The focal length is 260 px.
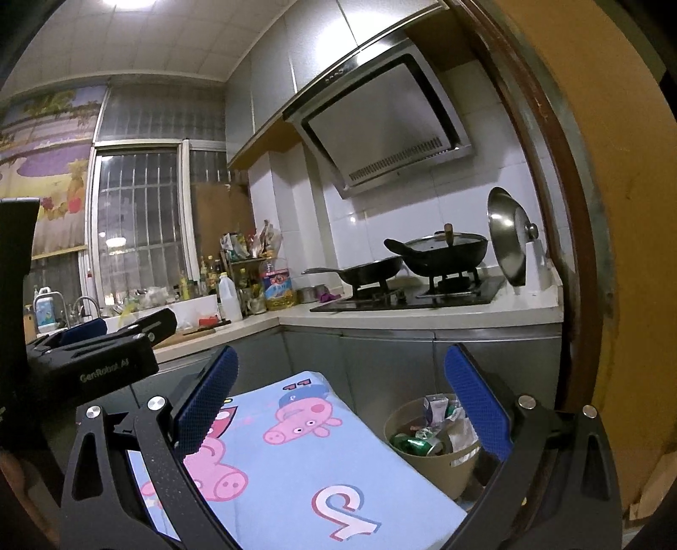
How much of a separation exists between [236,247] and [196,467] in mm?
1300

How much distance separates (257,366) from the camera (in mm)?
1093

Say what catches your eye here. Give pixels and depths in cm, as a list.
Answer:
- beige trash bin (440, 463): 33.2 cm

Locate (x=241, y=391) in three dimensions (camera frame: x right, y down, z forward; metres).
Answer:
(-0.436, 0.511, 1.017)

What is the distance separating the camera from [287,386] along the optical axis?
0.656 meters

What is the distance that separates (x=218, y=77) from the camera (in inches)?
61.69

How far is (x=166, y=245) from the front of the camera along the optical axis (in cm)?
150.2

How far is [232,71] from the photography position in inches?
60.85

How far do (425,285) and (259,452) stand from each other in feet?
3.244

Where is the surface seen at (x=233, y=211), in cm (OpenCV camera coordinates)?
(-78.0, -47.5, 175.0)

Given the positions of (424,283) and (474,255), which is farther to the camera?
(424,283)

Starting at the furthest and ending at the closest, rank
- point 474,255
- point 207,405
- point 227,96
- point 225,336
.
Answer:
point 227,96, point 225,336, point 474,255, point 207,405

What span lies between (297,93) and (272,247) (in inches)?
36.49

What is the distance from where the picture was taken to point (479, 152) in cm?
93.4

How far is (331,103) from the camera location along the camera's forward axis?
3.306ft

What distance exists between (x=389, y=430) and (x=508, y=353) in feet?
1.156

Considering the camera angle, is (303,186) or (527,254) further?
(303,186)

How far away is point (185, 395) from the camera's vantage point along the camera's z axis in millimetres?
75
